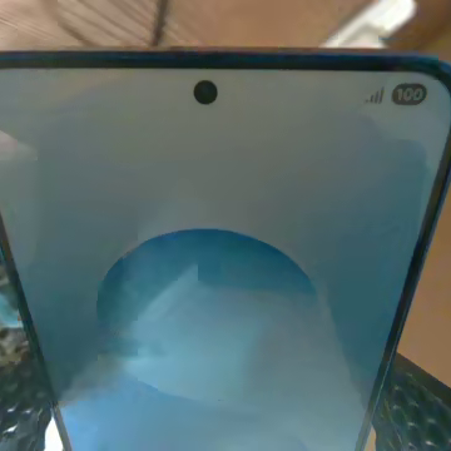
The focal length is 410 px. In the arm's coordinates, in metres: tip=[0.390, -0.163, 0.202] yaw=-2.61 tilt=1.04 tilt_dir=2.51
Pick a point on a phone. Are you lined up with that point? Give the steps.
Phone: at (213, 183)
Spot straight below the gripper: (215, 369)
Gap right in the image ≈ 0.019 m
Gap up in the image ≈ 0.036 m
Image right, in the arm's axes = (cos(yaw), sin(yaw)) = (cos(-2.61), sin(-2.61)) = (-0.862, -0.507)
Image up, in the arm's axes = (-sin(yaw), cos(yaw)) = (0.507, -0.862)
Move = gap right * image right + gap up * image up = 0.019 * (-0.862, -0.507) + 0.036 * (0.507, -0.862) = (0.002, -0.041) m
Goal = tip + move = (0.390, -0.163) + (0.002, -0.041) = (0.392, -0.204) m
Length of the move = sqrt(0.002^2 + (-0.041)^2) = 0.041 m
Lined up (within 0.02 m)? 0.041 >= 0.02, so no
